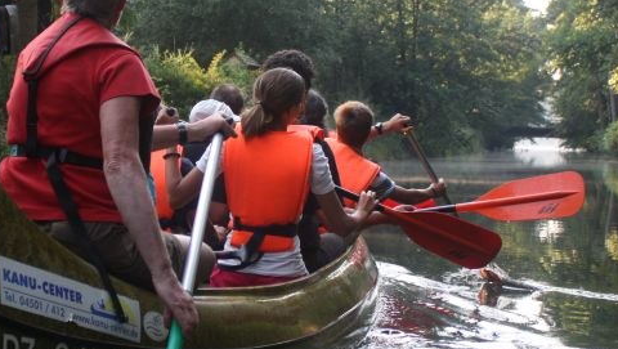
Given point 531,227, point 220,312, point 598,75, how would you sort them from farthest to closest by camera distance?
point 598,75
point 531,227
point 220,312

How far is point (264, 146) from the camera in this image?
4.93 meters

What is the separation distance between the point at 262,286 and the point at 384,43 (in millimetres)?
37320

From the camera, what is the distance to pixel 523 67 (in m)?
48.2

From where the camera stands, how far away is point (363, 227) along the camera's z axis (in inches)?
245

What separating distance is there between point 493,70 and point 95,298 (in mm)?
41718

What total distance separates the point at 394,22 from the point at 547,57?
7024mm

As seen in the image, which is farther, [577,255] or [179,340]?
[577,255]

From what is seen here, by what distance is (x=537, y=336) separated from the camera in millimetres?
6187

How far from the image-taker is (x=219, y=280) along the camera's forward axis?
5.12 metres

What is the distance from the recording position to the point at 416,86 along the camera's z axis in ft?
134

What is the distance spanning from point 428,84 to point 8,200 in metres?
38.7

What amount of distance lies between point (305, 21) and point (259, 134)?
102 feet

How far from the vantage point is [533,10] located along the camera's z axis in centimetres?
5690

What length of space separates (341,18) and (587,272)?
1280 inches

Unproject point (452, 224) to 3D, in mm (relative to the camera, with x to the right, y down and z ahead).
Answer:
(1001, 353, 7091)

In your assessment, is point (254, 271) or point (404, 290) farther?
point (404, 290)

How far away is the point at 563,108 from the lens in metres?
59.9

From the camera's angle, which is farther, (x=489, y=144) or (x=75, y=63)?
(x=489, y=144)

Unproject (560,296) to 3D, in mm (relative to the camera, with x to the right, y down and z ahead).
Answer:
(1913, 933, 7728)

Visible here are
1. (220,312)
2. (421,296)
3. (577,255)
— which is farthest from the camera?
(577,255)

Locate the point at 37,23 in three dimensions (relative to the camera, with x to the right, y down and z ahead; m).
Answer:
(-4.66, -2.58, 17.32)

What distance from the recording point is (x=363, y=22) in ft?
134
